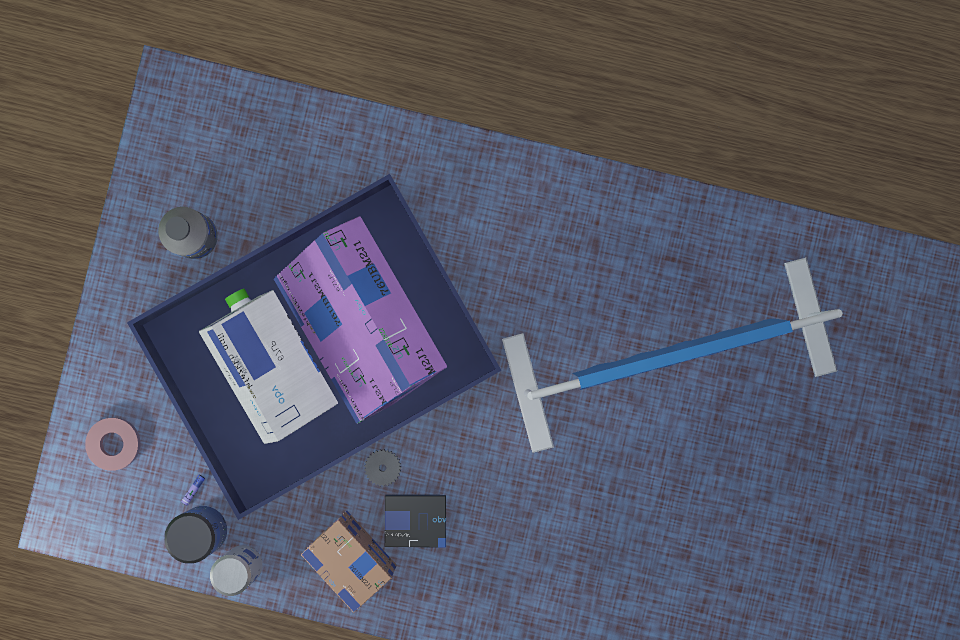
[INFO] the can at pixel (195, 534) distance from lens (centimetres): 239
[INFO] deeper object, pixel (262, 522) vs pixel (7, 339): pixel (7, 339)
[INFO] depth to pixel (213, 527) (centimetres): 240
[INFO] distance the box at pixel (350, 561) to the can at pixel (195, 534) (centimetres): 21
